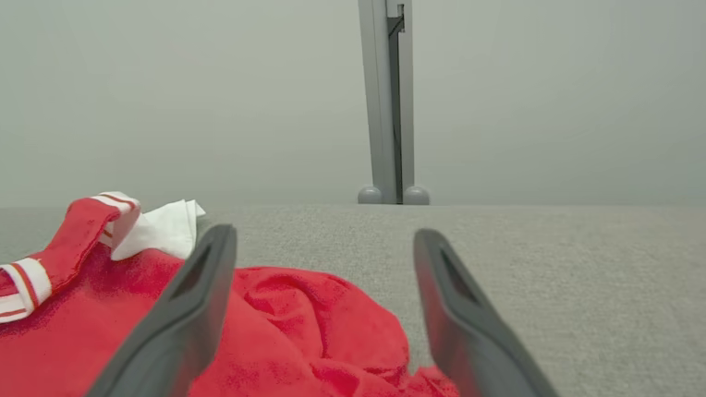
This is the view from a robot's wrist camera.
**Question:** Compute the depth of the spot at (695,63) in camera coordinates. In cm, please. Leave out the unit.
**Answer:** 54.5

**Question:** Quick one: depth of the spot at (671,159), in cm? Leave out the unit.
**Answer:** 59.7

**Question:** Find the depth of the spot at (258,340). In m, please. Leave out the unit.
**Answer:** 0.204

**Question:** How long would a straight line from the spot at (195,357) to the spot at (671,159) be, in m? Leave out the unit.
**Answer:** 0.682

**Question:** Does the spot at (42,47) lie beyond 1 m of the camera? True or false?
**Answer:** false

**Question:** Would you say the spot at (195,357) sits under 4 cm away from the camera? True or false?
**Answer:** false

